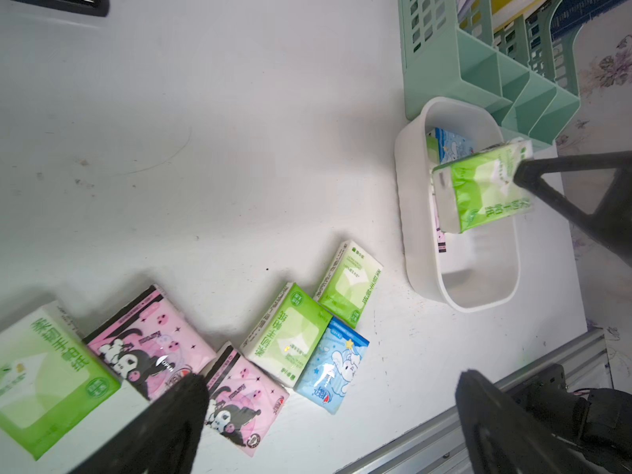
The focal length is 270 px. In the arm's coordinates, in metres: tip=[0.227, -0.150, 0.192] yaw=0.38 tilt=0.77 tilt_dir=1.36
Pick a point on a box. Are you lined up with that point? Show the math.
Box: at (281, 341)
Spot straight below the gripper: (242, 317)
Error right in the picture ~ 0.031 m
Error up in the picture ~ -0.018 m
Picture right, in the arm's axes = (cos(yaw), sin(yaw)) = (cos(0.38), sin(0.38)) = (0.929, 0.371)
Picture up, in the arm's axes = (-sin(yaw), cos(yaw)) = (-0.371, 0.929)
Move = error right * picture right + error up * picture up = 0.031 * (0.929, 0.371) + (-0.018) * (-0.371, 0.929) = (0.035, -0.005) m
Target = tip + move = (0.227, -0.150) + (0.035, -0.005) = (0.262, -0.155) m
Length of the move = sqrt(0.035**2 + (-0.005)**2) = 0.035 m
Lined up (within 0.02 m)? 0.035 >= 0.02, so no
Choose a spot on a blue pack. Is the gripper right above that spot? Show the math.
Blue pack: at (329, 372)
Spot straight below the gripper: (242, 317)
Error right in the picture ~ 0.079 m
Error up in the picture ~ -0.050 m
Picture right, in the arm's axes = (cos(yaw), sin(yaw)) = (cos(0.38), sin(0.38)) = (0.929, 0.371)
Picture up, in the arm's axes = (-sin(yaw), cos(yaw)) = (-0.371, 0.929)
Move = error right * picture right + error up * picture up = 0.079 * (0.929, 0.371) + (-0.050) * (-0.371, 0.929) = (0.092, -0.017) m
Target = tip + move = (0.227, -0.150) + (0.092, -0.017) = (0.319, -0.167) m
Length of the move = sqrt(0.092**2 + (-0.017)**2) = 0.094 m
Lined up (within 0.02 m)? 0.094 >= 0.02, so no
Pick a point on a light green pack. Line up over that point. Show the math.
Light green pack: at (34, 379)
Spot straight below the gripper: (242, 317)
Error right in the picture ~ -0.130 m
Error up in the picture ~ -0.024 m
Picture right, in the arm's axes = (cos(yaw), sin(yaw)) = (cos(0.38), sin(0.38)) = (0.929, 0.371)
Picture up, in the arm's axes = (-sin(yaw), cos(yaw)) = (-0.371, 0.929)
Move = error right * picture right + error up * picture up = -0.130 * (0.929, 0.371) + (-0.024) * (-0.371, 0.929) = (-0.112, -0.071) m
Target = tip + move = (0.227, -0.150) + (-0.112, -0.071) = (0.115, -0.221) m
Length of the move = sqrt((-0.112)**2 + (-0.071)**2) = 0.133 m
Already lined up (within 0.02 m)? 0.133 >= 0.02, so no
